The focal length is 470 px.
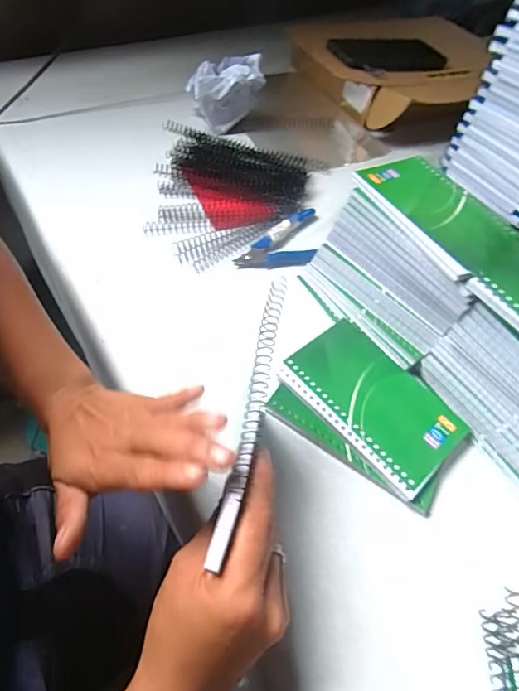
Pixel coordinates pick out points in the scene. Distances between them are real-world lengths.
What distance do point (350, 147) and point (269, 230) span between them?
0.264 metres

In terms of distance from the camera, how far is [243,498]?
0.265 metres

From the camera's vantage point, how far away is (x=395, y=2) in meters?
0.931

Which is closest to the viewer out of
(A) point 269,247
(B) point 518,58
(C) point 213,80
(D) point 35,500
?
(B) point 518,58

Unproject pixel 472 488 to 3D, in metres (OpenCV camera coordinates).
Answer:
(0.151, 0.097, 0.382)

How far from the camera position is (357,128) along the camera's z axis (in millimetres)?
663

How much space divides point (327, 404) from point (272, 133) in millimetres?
432

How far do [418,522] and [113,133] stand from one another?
0.554 m

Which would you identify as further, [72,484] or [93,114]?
[93,114]

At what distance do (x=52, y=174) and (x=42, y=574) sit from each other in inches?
18.54

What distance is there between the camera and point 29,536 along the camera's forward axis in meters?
0.402

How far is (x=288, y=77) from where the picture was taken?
2.409 ft

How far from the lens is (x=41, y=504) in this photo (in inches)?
16.71

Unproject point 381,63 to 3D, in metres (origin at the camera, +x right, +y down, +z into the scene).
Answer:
(0.171, -0.411, 0.646)

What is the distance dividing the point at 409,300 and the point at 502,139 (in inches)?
5.96

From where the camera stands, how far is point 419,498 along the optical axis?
14.18 inches

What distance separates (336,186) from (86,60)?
45.4 cm

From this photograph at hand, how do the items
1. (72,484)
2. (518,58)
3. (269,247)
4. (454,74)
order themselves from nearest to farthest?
(72,484), (518,58), (269,247), (454,74)

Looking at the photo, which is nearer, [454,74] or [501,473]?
[501,473]

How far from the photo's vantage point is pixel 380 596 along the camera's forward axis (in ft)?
1.068

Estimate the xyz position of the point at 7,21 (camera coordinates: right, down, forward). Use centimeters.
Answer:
(-43.6, -56.4, 69.2)

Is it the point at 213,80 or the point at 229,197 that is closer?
the point at 229,197

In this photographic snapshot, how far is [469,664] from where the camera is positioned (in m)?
0.313
